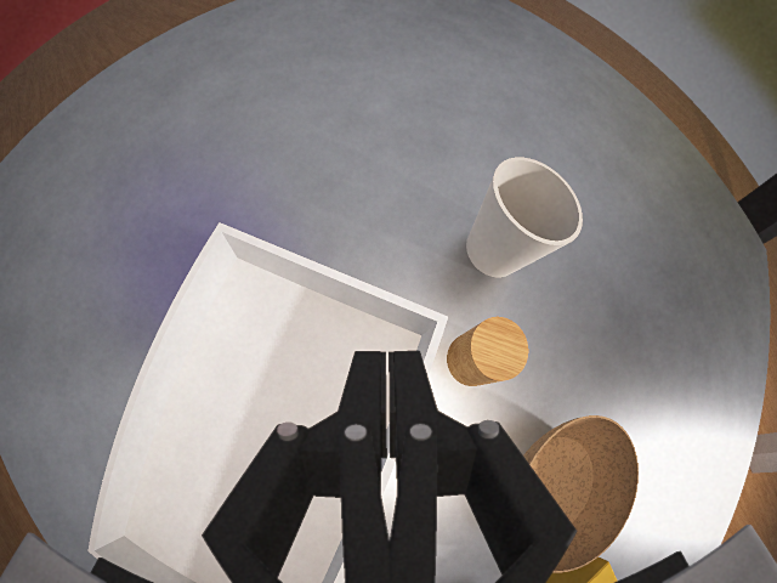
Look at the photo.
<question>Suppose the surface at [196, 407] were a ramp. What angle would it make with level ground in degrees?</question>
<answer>0°</answer>
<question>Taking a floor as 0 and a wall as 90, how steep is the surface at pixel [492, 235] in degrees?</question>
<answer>82°</answer>
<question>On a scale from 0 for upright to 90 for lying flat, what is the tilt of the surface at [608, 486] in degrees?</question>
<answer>26°</answer>
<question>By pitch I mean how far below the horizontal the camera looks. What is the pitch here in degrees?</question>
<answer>69°</answer>
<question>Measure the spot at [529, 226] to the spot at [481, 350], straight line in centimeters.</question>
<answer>12.0 cm</answer>
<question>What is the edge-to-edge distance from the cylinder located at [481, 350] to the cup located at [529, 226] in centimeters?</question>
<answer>4.4 cm</answer>
